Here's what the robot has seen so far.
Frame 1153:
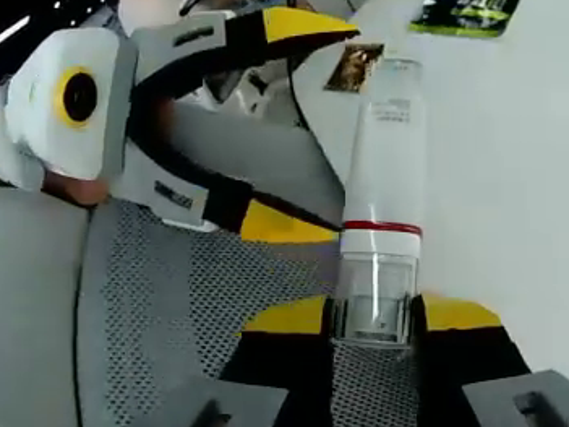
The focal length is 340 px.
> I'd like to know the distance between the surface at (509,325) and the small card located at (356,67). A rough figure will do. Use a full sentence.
The small card located at (356,67) lies at a distance from the surface at (509,325) of about 11 inches.
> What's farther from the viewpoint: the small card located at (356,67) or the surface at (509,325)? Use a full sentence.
Of the small card located at (356,67) and the surface at (509,325), the one with the larger depth is the small card located at (356,67).
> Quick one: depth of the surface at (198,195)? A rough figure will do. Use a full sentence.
In camera coordinates, the surface at (198,195) has a depth of 7 inches.
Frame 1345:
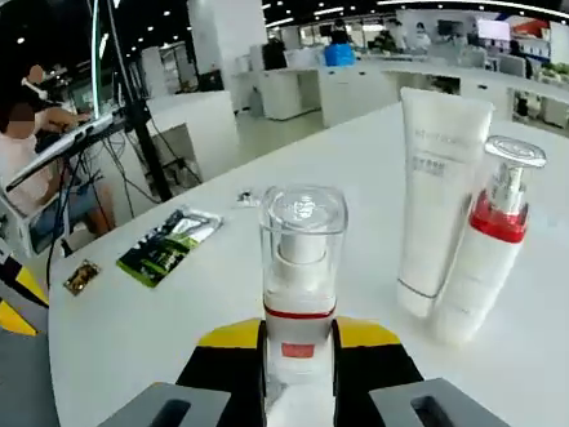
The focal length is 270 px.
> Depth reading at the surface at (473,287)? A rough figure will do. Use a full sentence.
The distance between the lens and the surface at (473,287) is 6 inches.
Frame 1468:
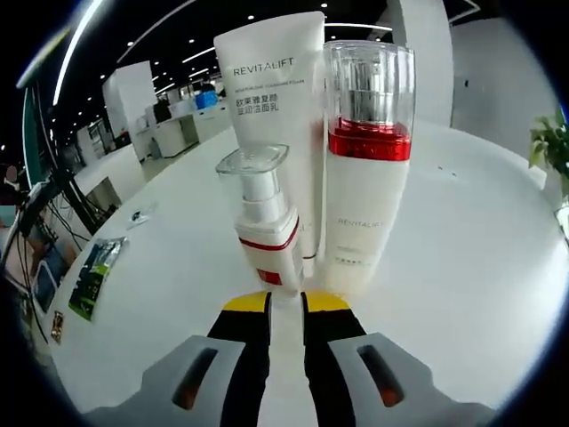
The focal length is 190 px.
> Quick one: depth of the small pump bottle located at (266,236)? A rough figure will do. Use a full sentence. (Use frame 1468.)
The distance between the lens and the small pump bottle located at (266,236) is 3 inches.
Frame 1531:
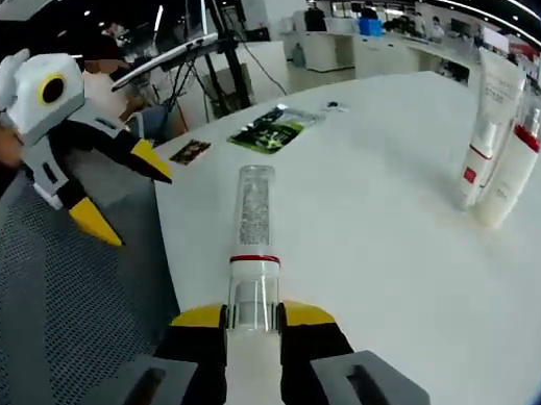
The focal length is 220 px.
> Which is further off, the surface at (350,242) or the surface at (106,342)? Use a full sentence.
Measured from the camera, the farther of the surface at (350,242) and the surface at (106,342) is the surface at (350,242).
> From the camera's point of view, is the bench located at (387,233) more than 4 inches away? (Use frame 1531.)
Yes.
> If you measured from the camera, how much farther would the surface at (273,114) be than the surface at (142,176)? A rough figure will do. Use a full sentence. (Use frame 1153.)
Relative to the surface at (142,176), the surface at (273,114) is further back by 67 inches.
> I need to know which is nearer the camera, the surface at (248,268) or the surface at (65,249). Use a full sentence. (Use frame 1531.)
For the surface at (248,268) versus the surface at (65,249), closer to the camera is the surface at (248,268).
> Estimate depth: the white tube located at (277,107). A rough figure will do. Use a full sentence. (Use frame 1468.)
From where the picture was taken, the white tube located at (277,107) is about 3 inches away.
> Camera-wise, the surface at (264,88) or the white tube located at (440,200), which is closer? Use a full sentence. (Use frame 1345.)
Between the surface at (264,88) and the white tube located at (440,200), the lens is nearest to the white tube located at (440,200).
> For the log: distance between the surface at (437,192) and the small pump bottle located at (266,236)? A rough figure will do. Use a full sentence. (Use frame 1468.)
The actual distance between the surface at (437,192) and the small pump bottle located at (266,236) is close to 11 inches.
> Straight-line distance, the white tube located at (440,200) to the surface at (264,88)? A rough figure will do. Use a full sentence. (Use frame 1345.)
As the crow flies, the white tube located at (440,200) to the surface at (264,88) is 152 inches.
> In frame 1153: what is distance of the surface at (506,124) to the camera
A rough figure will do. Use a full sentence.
The surface at (506,124) sits 7 inches from the camera.
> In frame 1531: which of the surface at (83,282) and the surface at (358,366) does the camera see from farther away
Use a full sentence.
Measured from the camera, the farther of the surface at (83,282) and the surface at (358,366) is the surface at (83,282).
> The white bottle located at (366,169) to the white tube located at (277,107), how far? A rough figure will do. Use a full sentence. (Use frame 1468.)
The straight-line distance between the white bottle located at (366,169) and the white tube located at (277,107) is 2 inches.
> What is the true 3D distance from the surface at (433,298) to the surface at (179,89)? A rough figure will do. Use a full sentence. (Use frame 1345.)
Measured point to point, the surface at (433,298) and the surface at (179,89) are 222 inches apart.
